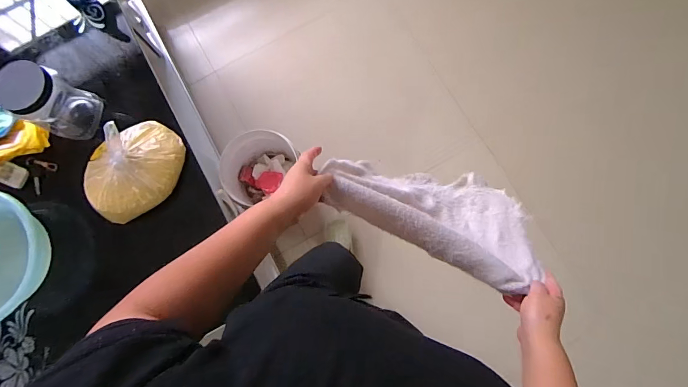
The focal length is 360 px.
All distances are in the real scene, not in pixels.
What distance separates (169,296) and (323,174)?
25.7 centimetres

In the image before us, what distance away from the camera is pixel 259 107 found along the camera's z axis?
1625mm

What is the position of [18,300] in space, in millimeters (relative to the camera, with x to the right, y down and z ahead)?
(-796, 263, 872)

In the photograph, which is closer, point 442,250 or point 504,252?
point 442,250

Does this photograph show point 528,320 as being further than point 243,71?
No

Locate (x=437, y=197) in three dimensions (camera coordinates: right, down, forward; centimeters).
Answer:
(19.2, 0.8, 73.0)

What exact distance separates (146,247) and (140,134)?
301 millimetres

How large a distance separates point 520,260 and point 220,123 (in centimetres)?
136.6

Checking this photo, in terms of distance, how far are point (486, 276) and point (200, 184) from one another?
0.76 meters

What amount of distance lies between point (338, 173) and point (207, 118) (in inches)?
47.94

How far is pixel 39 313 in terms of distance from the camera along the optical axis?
91.6 centimetres

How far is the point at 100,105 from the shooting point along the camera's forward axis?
0.99 metres

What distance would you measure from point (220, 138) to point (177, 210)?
0.70 m

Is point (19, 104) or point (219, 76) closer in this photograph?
point (19, 104)

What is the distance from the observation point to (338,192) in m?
0.53

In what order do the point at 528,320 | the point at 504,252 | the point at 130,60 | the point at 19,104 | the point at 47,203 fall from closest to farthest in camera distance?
the point at 528,320, the point at 504,252, the point at 19,104, the point at 47,203, the point at 130,60

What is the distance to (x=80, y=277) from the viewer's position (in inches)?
36.63

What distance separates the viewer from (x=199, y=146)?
1372mm

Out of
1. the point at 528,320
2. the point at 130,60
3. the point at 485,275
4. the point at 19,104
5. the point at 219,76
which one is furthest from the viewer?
the point at 219,76

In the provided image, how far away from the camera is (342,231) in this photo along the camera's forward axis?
132.3 cm

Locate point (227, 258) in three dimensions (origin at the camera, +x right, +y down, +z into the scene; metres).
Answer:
(-0.132, 0.074, 0.406)

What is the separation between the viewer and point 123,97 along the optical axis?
41.72 inches

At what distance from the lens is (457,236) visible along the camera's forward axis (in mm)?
573
